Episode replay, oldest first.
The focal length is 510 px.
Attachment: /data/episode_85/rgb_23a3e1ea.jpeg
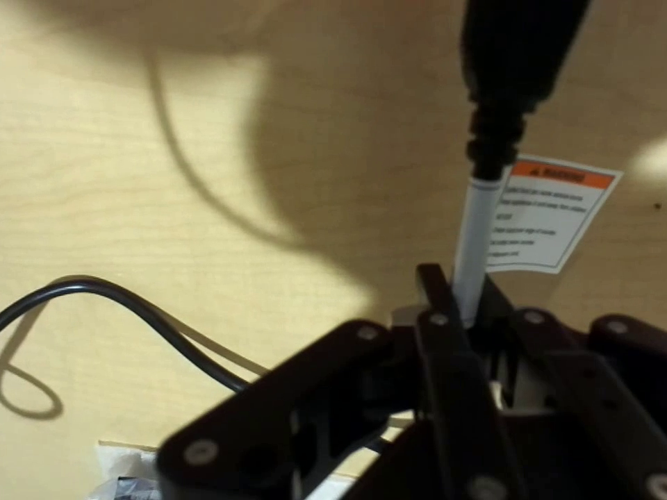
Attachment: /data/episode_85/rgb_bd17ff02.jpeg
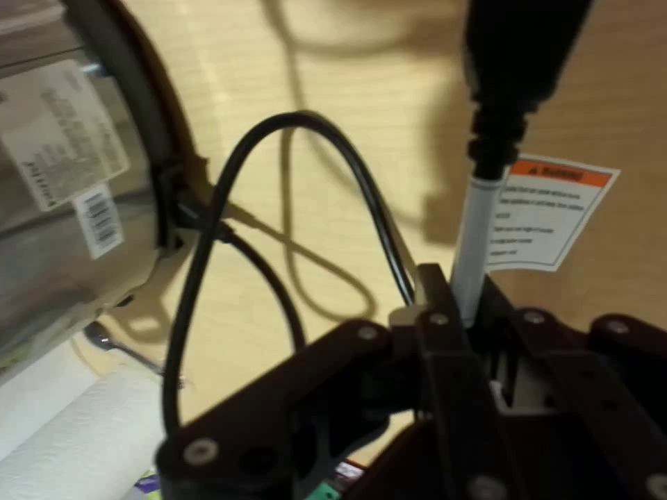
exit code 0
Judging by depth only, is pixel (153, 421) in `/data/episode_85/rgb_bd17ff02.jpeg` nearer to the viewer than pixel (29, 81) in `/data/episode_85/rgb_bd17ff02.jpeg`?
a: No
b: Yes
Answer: a: No
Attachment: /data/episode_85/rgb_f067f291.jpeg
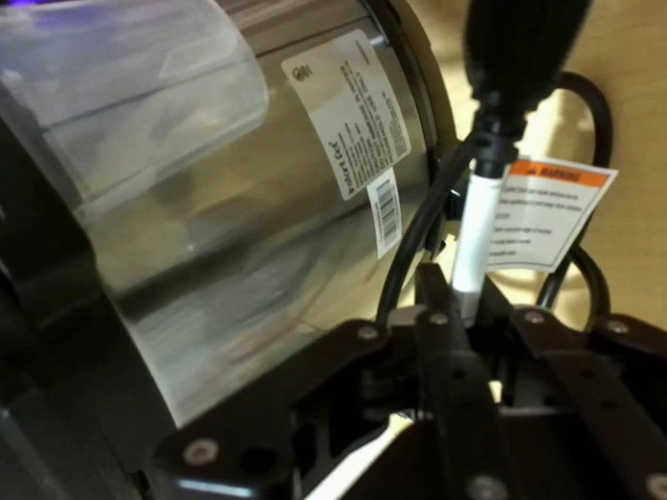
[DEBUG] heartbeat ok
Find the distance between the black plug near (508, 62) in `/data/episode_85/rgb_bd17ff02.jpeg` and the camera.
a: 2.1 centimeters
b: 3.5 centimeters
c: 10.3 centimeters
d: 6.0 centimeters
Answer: c: 10.3 centimeters
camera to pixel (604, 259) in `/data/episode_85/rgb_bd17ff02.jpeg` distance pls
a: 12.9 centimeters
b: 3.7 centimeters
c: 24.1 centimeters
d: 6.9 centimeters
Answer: c: 24.1 centimeters
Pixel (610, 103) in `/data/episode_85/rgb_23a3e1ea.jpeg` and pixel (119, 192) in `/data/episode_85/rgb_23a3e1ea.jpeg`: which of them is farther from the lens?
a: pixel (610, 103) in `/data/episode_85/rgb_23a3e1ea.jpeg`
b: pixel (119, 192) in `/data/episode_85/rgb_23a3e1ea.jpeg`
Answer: b: pixel (119, 192) in `/data/episode_85/rgb_23a3e1ea.jpeg`
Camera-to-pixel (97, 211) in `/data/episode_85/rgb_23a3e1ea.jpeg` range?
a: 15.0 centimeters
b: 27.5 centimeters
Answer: b: 27.5 centimeters
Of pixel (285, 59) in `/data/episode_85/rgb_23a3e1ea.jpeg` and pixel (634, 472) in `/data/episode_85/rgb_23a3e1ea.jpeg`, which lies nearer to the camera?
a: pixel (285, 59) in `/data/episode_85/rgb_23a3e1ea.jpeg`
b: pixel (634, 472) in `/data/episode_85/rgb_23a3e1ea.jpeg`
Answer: b: pixel (634, 472) in `/data/episode_85/rgb_23a3e1ea.jpeg`
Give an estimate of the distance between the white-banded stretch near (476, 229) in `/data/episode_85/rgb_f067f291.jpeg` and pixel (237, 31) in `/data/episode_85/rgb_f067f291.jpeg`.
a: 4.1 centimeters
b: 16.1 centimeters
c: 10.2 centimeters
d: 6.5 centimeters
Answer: c: 10.2 centimeters
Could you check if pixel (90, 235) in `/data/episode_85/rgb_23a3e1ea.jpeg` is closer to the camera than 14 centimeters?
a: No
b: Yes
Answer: a: No
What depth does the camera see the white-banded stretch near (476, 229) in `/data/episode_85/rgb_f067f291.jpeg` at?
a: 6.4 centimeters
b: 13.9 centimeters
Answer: b: 13.9 centimeters
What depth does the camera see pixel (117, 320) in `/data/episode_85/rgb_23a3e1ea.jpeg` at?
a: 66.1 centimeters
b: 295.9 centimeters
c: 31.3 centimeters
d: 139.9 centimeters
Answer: c: 31.3 centimeters
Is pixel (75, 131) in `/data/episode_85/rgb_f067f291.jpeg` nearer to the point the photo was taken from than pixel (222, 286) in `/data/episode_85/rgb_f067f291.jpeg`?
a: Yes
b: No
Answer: a: Yes
